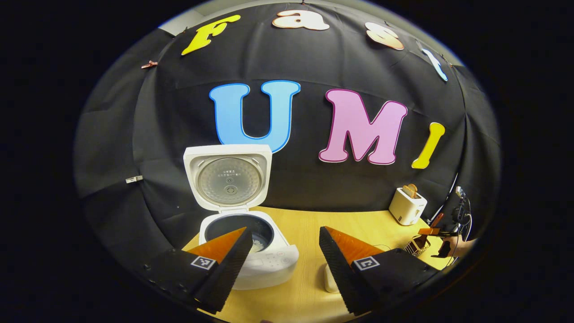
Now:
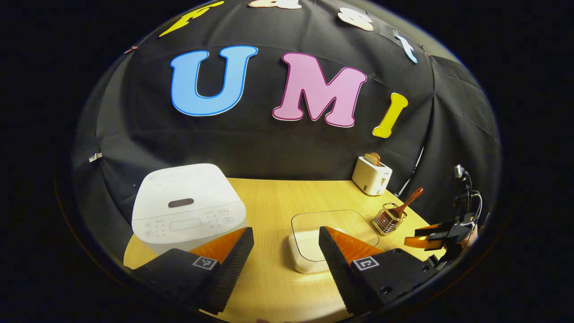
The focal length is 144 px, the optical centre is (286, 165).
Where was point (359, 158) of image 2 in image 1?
[397, 189]
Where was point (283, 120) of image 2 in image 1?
[329, 162]
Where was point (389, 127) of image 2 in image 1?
[428, 158]
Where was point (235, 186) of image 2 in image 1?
[279, 216]
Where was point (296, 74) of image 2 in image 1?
[341, 115]
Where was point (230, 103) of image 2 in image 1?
[278, 145]
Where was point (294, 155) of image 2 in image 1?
[337, 190]
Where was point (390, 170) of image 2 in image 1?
[425, 202]
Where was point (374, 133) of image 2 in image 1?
[413, 165]
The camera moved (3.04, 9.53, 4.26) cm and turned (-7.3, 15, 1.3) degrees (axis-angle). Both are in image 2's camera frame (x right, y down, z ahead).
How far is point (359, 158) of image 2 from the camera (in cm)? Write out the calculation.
Match in image 1: (397, 189)
Lens distortion: too large to triangulate
Depth by eye ≈ 66.9 cm
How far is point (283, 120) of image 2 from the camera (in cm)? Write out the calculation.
Match in image 1: (329, 162)
Lens distortion: too large to triangulate
Depth by eye ≈ 51.8 cm
